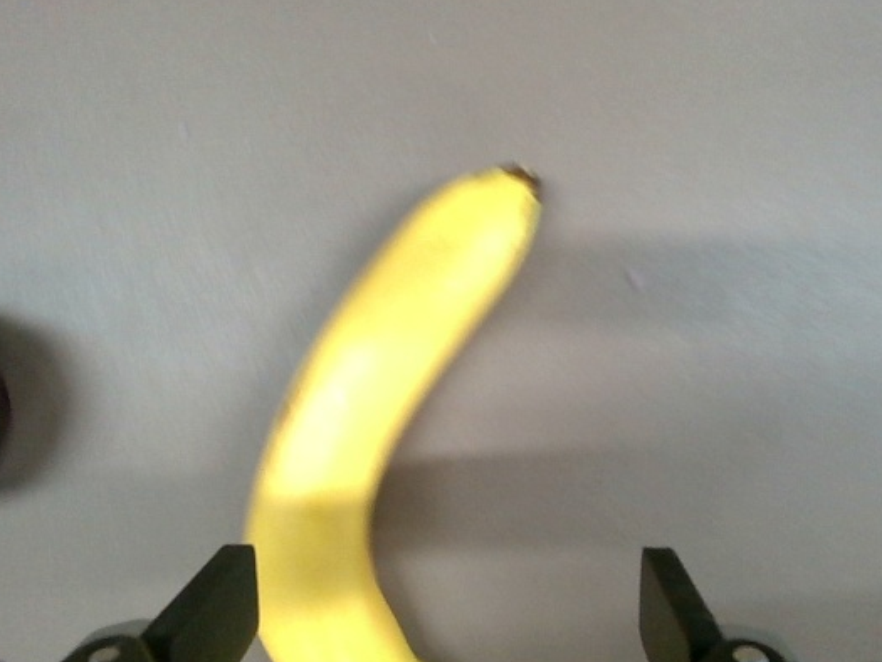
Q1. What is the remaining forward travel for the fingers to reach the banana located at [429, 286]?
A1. 0.04m

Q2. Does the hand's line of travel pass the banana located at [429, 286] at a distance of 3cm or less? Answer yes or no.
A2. no

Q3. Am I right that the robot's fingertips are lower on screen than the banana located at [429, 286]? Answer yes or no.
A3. yes

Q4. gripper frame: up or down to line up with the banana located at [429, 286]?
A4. up

